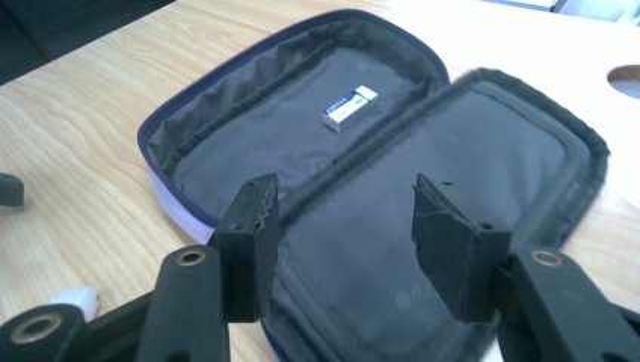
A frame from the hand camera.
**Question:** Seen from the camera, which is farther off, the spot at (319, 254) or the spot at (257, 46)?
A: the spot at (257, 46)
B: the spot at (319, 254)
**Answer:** A

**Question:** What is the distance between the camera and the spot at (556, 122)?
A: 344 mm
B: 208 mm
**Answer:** B

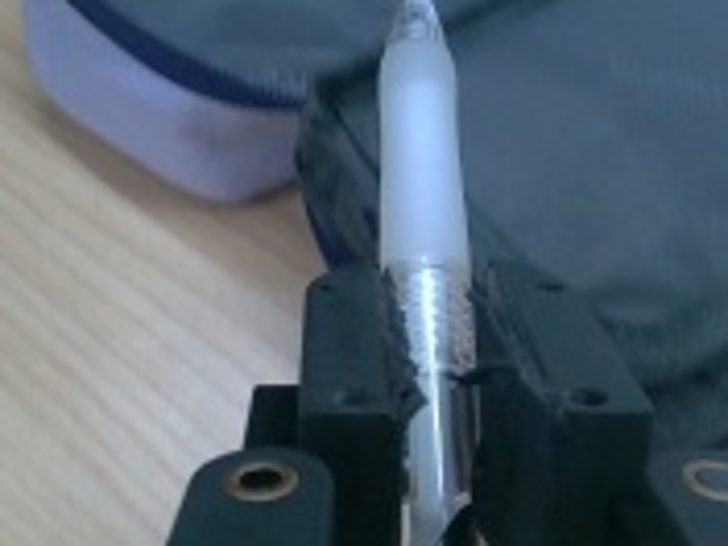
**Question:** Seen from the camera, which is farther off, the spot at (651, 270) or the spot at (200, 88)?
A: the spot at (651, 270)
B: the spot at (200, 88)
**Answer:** B

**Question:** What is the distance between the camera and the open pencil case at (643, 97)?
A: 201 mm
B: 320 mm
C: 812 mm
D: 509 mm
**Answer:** A

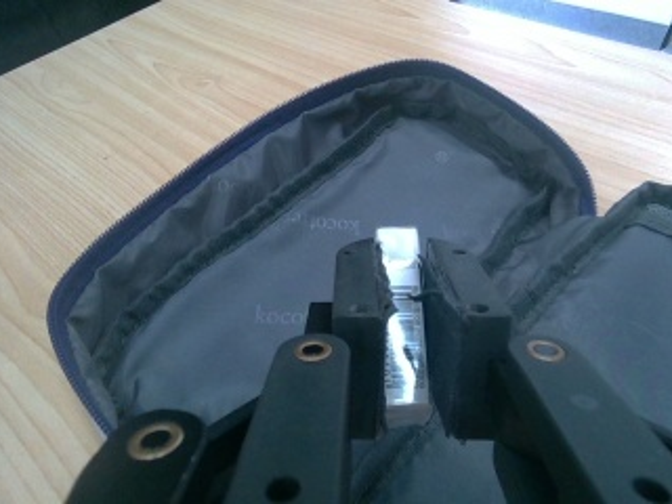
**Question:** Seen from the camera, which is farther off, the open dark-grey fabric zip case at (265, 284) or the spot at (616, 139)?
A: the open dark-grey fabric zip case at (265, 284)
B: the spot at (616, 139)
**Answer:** B

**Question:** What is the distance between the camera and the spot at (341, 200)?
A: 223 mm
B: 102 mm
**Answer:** A

